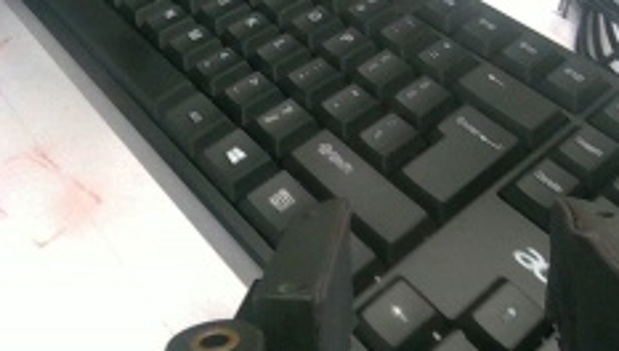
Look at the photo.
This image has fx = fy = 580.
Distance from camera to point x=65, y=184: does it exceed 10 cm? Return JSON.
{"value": true}
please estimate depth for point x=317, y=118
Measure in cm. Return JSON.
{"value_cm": 19.0}
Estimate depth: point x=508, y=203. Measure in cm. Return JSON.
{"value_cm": 15.7}
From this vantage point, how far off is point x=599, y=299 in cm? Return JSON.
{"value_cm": 7.5}
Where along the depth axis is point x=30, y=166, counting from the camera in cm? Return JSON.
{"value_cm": 21.9}
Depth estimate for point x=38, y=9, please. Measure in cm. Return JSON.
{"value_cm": 26.0}
